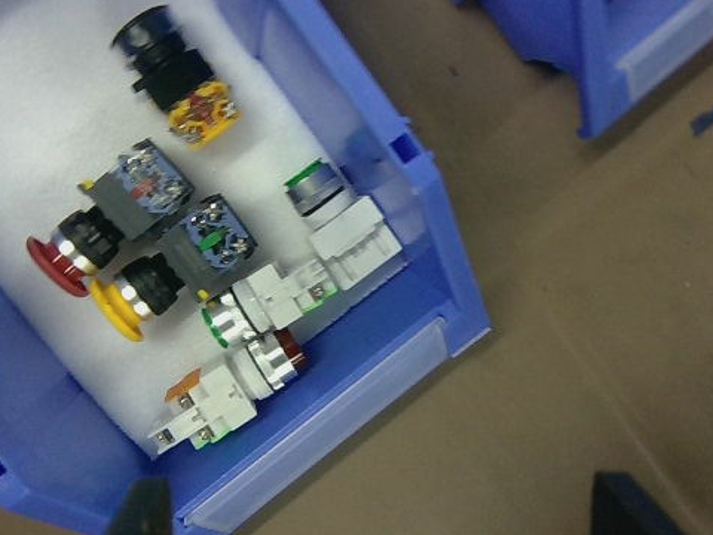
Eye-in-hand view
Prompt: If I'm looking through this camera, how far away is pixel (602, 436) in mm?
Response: approximately 385 mm

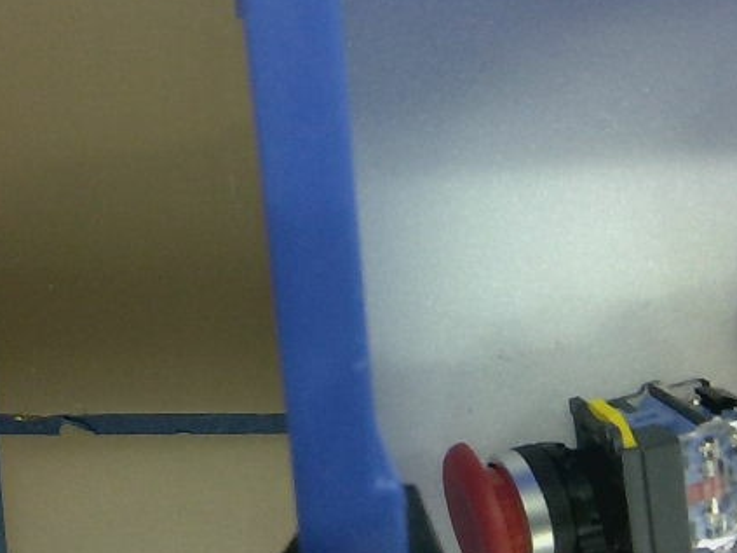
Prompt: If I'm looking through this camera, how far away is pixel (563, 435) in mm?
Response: approximately 338 mm

